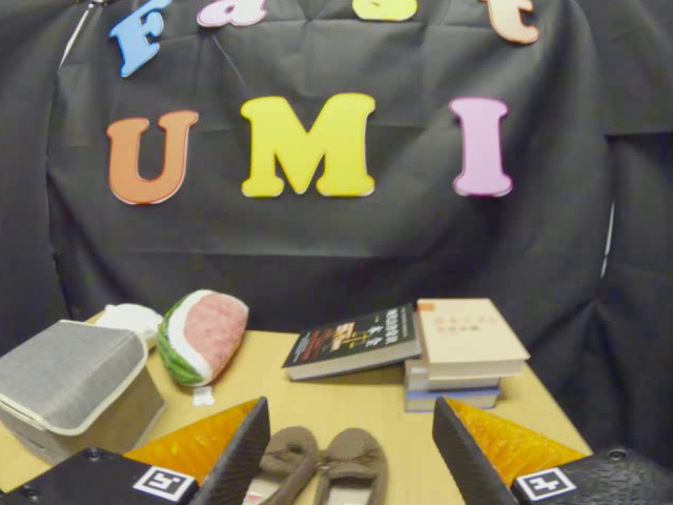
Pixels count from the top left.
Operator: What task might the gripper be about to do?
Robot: Possibly picking up or arranging the shoes
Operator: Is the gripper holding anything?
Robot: No, its fingers are open and nothing is between their tips.
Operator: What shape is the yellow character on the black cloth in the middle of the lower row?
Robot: The letter M
Operator: Depth reading at the plush watermelon slice at (202, 336) (millimetres)? A rough figure will do. Just the number.
Robot: 572
